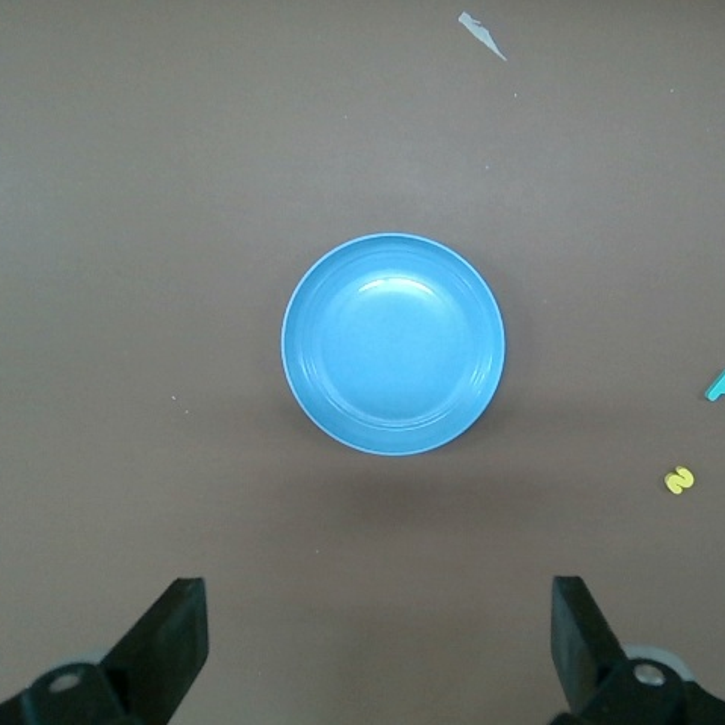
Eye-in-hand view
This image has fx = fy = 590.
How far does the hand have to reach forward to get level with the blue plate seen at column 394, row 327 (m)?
about 0.380 m
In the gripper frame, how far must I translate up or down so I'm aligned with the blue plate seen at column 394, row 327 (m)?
0.066 m up
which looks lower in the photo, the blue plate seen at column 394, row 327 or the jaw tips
the jaw tips
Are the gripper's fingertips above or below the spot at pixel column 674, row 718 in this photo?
above
